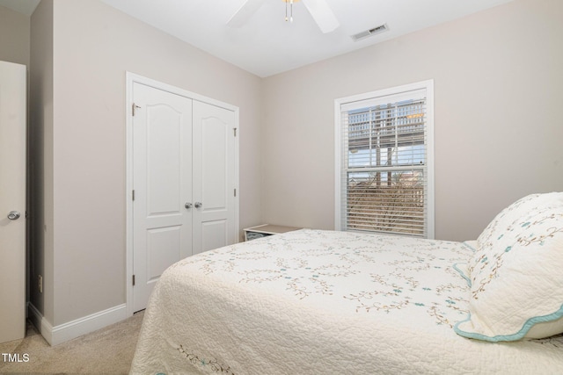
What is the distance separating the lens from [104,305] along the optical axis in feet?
7.36

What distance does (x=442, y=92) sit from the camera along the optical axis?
2.58 meters

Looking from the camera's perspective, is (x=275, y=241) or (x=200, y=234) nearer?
(x=275, y=241)

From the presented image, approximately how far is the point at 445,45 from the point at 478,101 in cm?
62

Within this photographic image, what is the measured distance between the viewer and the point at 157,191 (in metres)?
2.60

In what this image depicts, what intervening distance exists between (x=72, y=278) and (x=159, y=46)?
2.16 m

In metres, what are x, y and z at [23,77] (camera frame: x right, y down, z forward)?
(-1.88, -0.80, 2.00)

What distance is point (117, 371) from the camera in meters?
1.69

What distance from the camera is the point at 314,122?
3.37m

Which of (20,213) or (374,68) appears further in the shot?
(374,68)

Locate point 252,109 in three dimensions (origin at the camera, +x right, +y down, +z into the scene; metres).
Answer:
(-0.39, -1.05, 3.68)

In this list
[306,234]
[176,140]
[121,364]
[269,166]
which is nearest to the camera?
[121,364]

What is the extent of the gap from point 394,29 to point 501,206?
189 cm

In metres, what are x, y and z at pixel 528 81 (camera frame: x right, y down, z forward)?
(1.98, -0.85, 2.20)

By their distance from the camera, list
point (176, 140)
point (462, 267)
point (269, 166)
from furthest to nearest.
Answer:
point (269, 166), point (176, 140), point (462, 267)

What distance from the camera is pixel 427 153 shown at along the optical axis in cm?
267

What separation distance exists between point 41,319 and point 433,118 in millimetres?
3726

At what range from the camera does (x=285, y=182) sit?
3.63 meters

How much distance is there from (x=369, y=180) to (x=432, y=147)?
2.29 feet

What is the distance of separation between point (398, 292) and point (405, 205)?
196 cm

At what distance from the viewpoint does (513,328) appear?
0.73m

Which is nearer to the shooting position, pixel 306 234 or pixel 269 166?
pixel 306 234

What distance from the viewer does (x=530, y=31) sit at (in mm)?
2203
